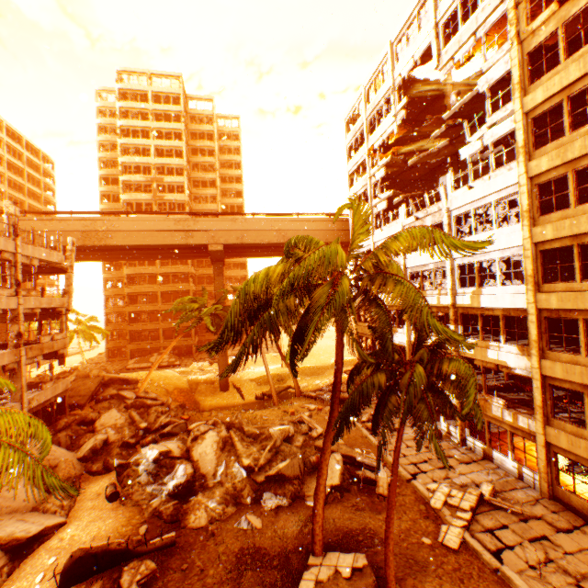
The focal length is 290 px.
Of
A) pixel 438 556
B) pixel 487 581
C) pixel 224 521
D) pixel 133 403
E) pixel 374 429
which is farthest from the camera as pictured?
pixel 133 403

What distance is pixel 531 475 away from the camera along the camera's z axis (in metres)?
14.2

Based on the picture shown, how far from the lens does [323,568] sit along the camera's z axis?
9.98m

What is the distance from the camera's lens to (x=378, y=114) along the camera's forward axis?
92.8 ft

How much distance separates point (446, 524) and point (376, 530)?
306 cm

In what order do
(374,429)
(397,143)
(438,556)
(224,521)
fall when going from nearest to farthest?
1. (374,429)
2. (438,556)
3. (224,521)
4. (397,143)

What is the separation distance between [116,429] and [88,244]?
20.2 meters

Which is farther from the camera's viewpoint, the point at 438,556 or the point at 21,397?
the point at 21,397

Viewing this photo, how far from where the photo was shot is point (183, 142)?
49156 mm

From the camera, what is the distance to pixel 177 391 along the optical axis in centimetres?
3341

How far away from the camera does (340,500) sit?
13.6 meters

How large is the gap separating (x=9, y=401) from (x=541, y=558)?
2652 cm

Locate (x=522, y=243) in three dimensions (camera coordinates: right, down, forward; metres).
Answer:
(10.77, -2.36, 13.87)

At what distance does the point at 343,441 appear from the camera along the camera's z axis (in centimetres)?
1908

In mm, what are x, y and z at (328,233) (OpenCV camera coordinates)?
(4189, -7318, 35750)

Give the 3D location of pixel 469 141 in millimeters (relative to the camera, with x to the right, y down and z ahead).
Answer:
(10014, -8707, 16734)

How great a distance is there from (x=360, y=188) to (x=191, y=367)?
1322 inches

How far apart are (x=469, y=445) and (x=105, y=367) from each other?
3797cm

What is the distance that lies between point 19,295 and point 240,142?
54646 millimetres

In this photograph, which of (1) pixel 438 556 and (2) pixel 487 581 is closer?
(2) pixel 487 581

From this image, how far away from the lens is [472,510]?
41.8ft

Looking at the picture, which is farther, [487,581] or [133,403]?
[133,403]

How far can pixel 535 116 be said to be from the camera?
1321 cm
